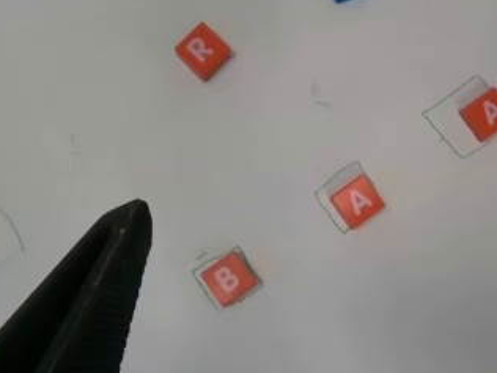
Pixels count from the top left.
**I need the width of the block at [202, 51]. Answer in inches.**
It's about 1.3 in across.

**Let me know the depth of the block at [202, 51]. Answer in inches.**
Around 14.8 in.

